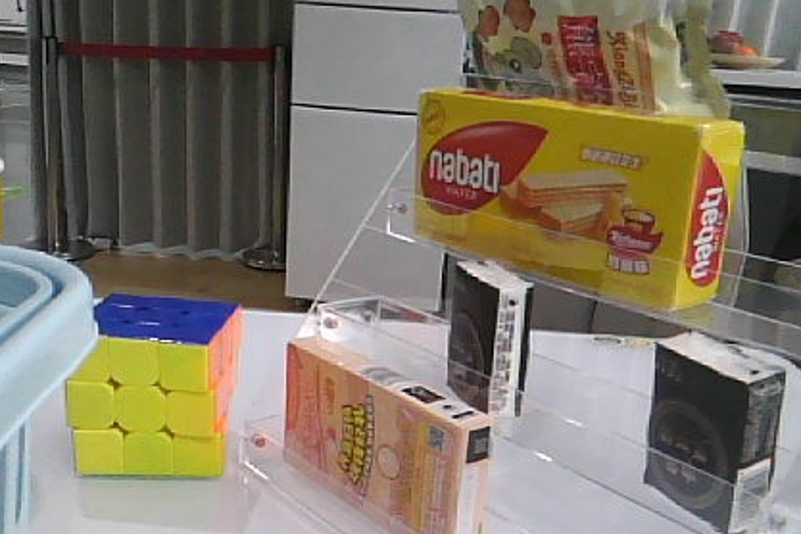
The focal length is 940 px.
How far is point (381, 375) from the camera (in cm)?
52.5
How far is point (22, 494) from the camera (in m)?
0.324
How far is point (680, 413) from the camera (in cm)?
40.8
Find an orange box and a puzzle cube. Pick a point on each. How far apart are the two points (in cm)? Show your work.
Orange box: at (604, 198), depth ≈ 48.5 cm
Puzzle cube: at (148, 400), depth ≈ 56.4 cm
Difference across the image ≈ 27.1 cm
Depth difference = 56.4 - 48.5 = 7.9 cm
Straight-line distance = √(difference across the image² + depth difference²) = √(27.1² + 7.9²) = 28.2 cm
